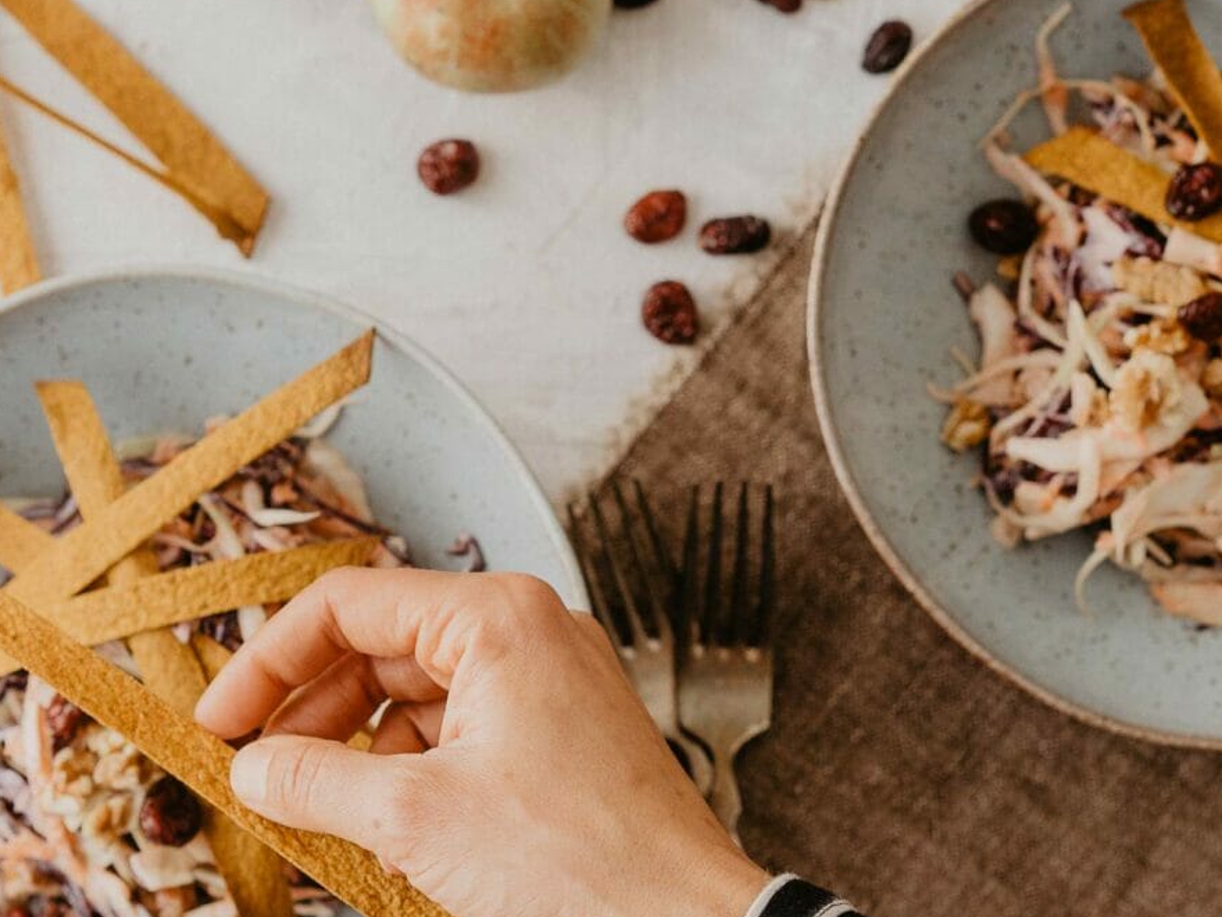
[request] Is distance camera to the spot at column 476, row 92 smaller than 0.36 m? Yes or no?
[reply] No.
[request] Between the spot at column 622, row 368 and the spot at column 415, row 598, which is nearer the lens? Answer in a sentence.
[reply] Between the spot at column 415, row 598 and the spot at column 622, row 368, the one that comes first in depth is the spot at column 415, row 598.
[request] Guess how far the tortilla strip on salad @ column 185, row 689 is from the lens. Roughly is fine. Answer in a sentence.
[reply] Looking through the camera, the tortilla strip on salad @ column 185, row 689 is about 0.65 m away.
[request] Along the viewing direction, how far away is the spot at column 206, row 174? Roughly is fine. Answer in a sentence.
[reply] The spot at column 206, row 174 has a depth from the camera of 0.73 m.
